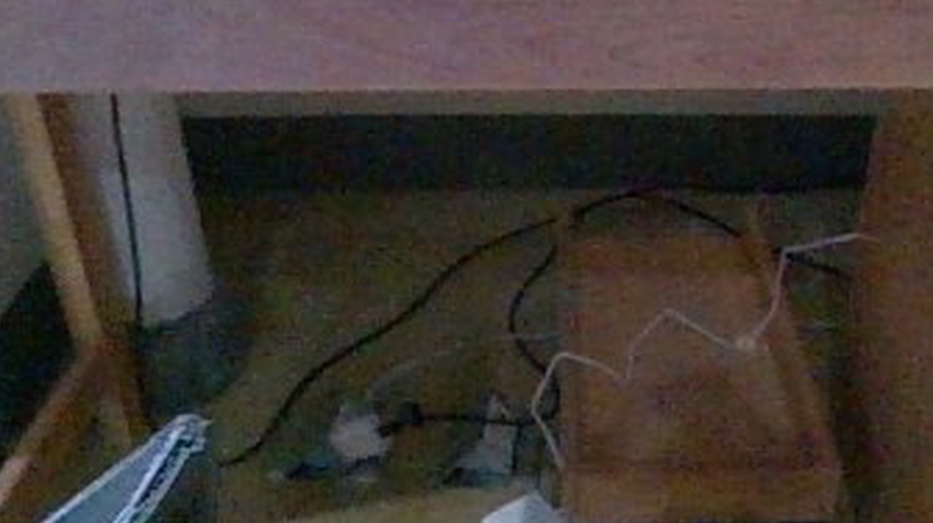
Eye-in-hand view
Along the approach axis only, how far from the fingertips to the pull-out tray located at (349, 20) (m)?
0.281 meters

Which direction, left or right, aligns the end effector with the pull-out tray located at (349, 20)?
left

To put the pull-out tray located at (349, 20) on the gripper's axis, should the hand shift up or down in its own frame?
down

